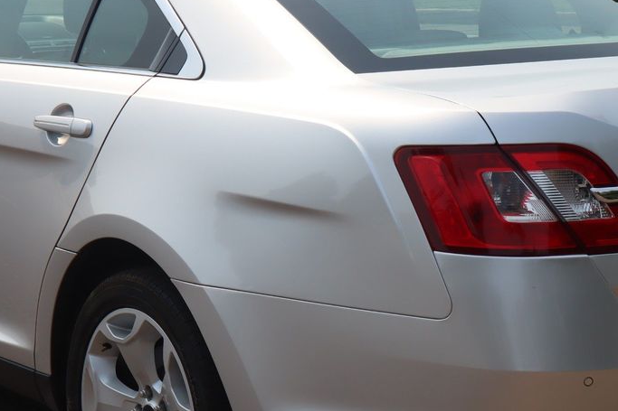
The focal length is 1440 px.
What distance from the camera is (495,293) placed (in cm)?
288

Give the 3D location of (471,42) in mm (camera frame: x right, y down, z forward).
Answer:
(415, -414, 3676)

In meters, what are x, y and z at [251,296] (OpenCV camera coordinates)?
(-0.13, 0.20, 3.22)

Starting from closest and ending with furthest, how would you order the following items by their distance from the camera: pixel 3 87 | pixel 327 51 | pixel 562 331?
pixel 562 331
pixel 327 51
pixel 3 87

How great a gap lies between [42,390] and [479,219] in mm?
1609

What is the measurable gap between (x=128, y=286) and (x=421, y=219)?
928mm

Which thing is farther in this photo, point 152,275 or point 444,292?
point 152,275

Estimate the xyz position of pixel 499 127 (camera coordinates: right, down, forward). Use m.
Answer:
(0.39, -0.16, 2.96)

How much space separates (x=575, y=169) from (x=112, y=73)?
1425 millimetres

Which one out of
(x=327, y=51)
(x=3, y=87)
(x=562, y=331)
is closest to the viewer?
(x=562, y=331)

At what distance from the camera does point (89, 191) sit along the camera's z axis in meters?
3.68

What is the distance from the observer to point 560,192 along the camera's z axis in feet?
9.59

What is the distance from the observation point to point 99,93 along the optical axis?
3778mm

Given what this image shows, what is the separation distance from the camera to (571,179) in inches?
116

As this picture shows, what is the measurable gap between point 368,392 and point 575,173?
0.64 meters

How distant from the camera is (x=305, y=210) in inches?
123

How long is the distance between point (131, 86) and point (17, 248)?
0.59 metres

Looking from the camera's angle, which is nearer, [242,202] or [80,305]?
[242,202]

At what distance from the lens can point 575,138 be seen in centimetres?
296

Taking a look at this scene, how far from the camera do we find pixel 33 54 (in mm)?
4201

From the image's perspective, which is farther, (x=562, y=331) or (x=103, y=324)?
(x=103, y=324)

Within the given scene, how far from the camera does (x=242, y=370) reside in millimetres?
3260

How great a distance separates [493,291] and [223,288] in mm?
685
